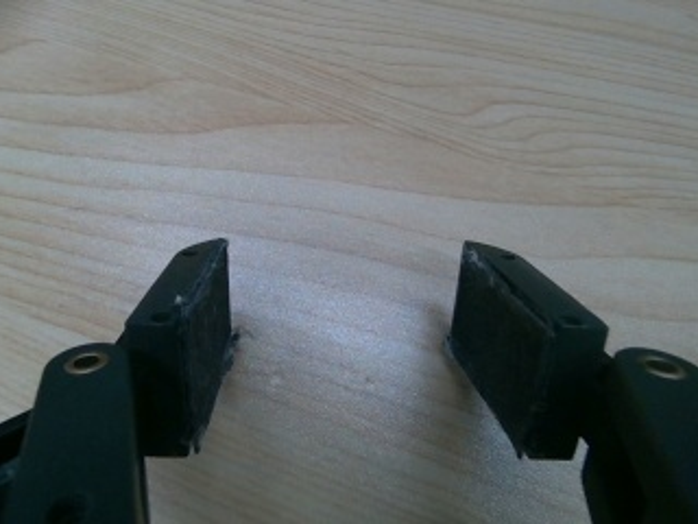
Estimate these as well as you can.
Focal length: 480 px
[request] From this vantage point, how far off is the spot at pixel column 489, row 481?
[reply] around 9 centimeters
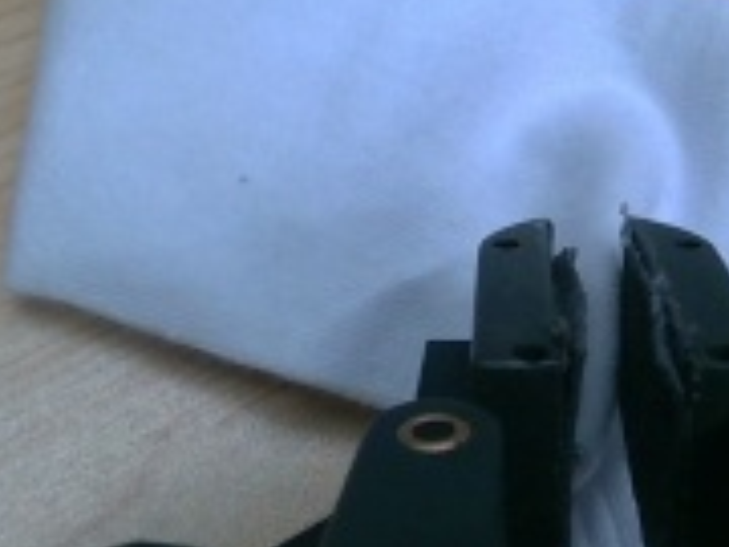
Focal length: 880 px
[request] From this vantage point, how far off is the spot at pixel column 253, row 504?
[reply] around 11 centimeters
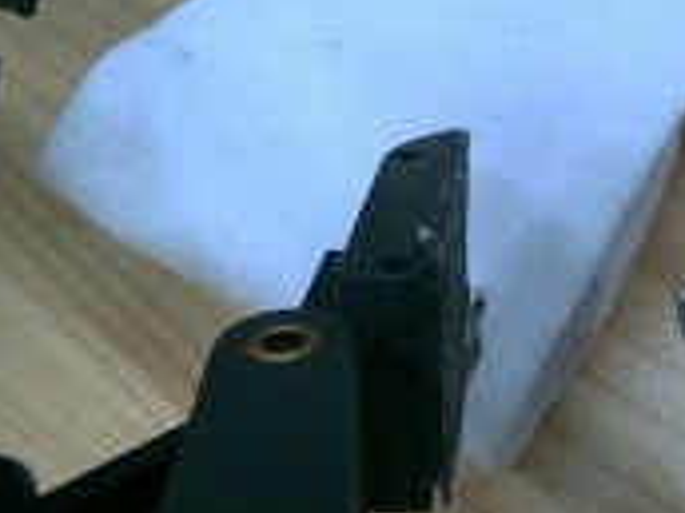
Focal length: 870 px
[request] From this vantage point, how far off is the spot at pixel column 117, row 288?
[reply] around 17 centimeters
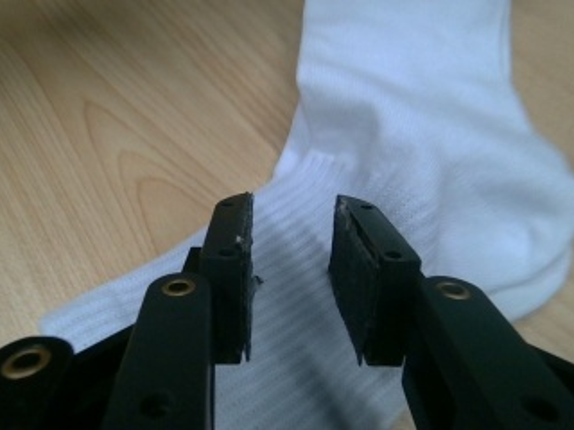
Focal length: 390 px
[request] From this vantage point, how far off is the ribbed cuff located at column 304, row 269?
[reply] around 10 centimeters
